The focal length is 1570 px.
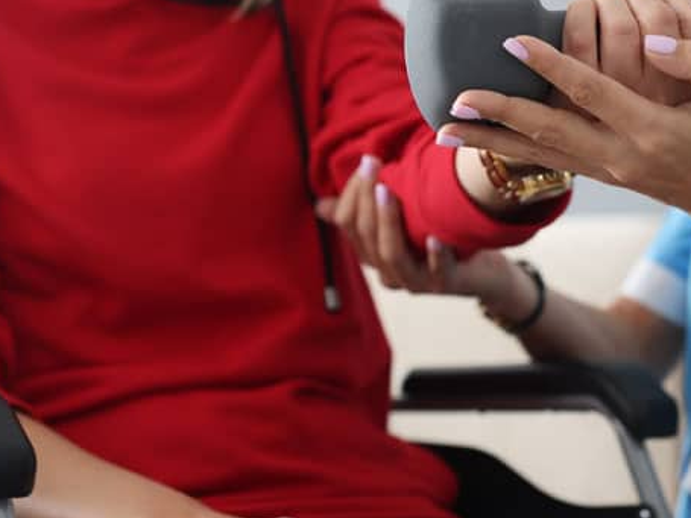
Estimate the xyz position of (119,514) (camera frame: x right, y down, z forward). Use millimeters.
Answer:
(-115, 130, 817)

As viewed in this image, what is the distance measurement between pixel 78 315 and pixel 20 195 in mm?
80

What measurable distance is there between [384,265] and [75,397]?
0.20 meters

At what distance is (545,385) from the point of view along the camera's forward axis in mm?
1092

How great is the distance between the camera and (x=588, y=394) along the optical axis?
1063 mm

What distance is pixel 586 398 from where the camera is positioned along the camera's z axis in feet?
3.49

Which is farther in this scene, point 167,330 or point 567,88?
point 167,330

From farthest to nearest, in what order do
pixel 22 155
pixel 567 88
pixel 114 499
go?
pixel 22 155 > pixel 114 499 > pixel 567 88

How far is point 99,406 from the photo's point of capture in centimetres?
94

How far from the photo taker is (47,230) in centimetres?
96

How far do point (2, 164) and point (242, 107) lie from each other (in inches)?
6.1

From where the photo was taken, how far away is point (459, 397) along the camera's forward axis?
112 centimetres

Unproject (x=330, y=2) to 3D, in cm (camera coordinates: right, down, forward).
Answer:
(-1, -18, 110)

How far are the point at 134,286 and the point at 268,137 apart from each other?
14 centimetres

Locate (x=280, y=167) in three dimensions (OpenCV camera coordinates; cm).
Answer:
(-4, -6, 102)

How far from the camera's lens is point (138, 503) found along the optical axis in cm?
82

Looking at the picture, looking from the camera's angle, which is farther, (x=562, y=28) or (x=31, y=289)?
(x=31, y=289)

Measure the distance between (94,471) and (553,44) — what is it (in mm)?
370

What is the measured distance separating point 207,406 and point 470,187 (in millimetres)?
203

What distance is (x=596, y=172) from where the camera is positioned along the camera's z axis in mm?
655

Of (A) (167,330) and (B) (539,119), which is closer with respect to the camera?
(B) (539,119)

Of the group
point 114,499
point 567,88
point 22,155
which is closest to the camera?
point 567,88

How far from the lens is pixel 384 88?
103cm
